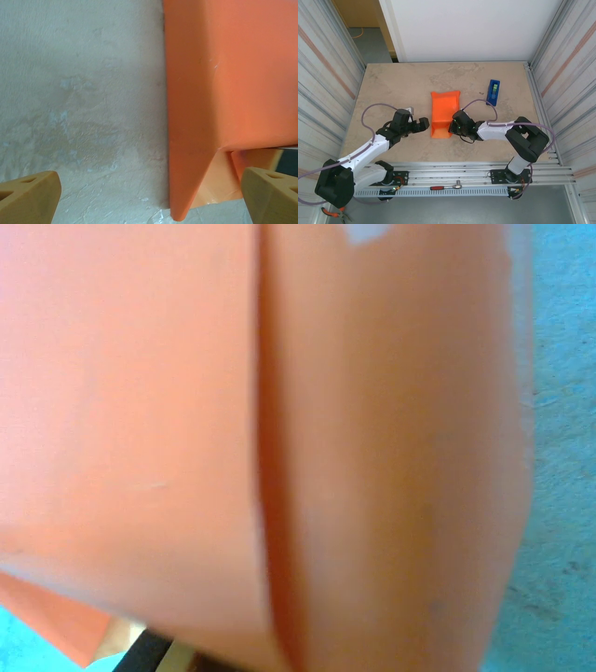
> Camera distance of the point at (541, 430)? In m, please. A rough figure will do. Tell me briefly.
The camera sees the point at (541, 430) at a depth of 0.08 m.
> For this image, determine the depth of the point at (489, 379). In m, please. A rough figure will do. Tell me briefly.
The depth of the point at (489, 379) is 0.09 m.
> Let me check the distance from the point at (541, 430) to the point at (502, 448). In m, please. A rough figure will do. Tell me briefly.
A string stretched from the point at (541, 430) to the point at (502, 448) would measure 0.01 m.
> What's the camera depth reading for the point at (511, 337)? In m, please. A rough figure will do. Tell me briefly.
The z-distance from the camera to the point at (511, 337) is 0.09 m.
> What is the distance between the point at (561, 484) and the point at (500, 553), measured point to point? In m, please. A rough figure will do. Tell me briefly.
distance from the point at (561, 484) to the point at (500, 553) is roughly 0.02 m
